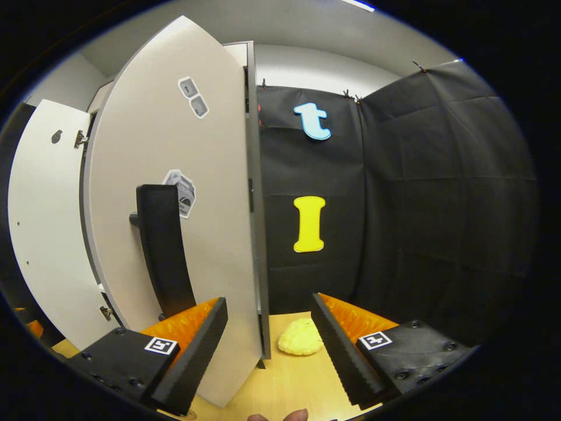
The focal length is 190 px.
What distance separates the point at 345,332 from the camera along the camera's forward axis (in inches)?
3.11

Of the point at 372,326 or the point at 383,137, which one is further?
the point at 383,137

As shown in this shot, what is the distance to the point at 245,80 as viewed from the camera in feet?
1.03

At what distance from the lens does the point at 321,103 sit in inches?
41.90

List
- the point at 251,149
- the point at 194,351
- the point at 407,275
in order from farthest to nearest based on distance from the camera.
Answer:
the point at 407,275 > the point at 251,149 > the point at 194,351

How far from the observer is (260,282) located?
346mm

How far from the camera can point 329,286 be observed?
111.8 cm

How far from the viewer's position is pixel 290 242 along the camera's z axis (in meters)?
1.05

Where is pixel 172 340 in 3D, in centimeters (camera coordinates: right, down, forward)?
(-5.6, 8.0, 6.5)

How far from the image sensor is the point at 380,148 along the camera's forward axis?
963mm

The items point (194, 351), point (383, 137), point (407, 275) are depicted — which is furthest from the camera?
point (383, 137)

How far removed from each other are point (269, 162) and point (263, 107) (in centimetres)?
42.0

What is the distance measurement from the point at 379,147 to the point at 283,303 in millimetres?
1249

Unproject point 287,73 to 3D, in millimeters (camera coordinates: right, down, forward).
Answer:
(90, -1198, 1094)

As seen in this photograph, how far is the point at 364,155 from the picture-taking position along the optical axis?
109.5 cm

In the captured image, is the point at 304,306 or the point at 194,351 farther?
the point at 304,306

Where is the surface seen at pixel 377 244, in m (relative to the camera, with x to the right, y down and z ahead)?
(0.583, 0.225, 1.006)

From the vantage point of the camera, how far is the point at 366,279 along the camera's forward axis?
41.75 inches

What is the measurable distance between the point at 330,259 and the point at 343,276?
0.18 meters

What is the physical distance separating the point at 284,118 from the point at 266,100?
0.19 m

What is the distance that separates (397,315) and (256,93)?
1.25 metres

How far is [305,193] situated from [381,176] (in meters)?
0.48
